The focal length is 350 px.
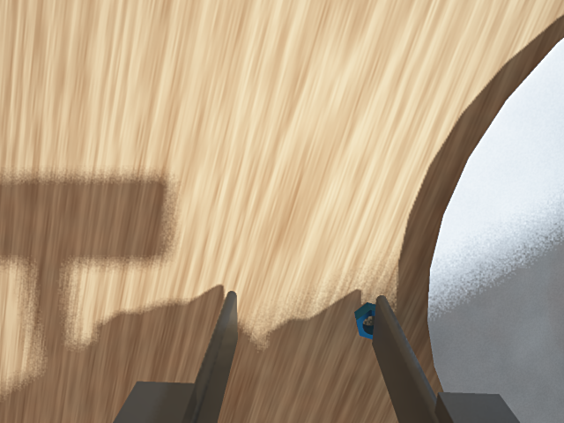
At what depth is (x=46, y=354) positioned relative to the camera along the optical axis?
0.544ft

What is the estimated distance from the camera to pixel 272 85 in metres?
0.13

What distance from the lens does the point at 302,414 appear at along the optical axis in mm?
167

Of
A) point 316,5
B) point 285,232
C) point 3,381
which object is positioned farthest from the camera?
point 3,381

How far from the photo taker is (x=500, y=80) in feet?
0.41

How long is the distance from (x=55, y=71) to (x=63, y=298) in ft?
0.32

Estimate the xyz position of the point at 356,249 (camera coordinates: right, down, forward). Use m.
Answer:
(0.031, 0.016, 0.145)

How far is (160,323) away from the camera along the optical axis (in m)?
0.16

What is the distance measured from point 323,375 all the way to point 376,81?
0.13 m

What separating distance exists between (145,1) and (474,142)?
132mm

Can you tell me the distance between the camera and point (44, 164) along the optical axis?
5.61 inches

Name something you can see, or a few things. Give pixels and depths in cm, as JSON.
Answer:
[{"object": "nut", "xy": [360, 316], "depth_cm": 14.5}]

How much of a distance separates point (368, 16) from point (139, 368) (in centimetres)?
17.9

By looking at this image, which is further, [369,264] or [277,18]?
[369,264]

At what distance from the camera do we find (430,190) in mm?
137

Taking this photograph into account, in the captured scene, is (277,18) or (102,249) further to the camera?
(102,249)

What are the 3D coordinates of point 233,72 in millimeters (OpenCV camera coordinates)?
(-18, -52, 130)

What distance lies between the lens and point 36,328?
0.533 feet
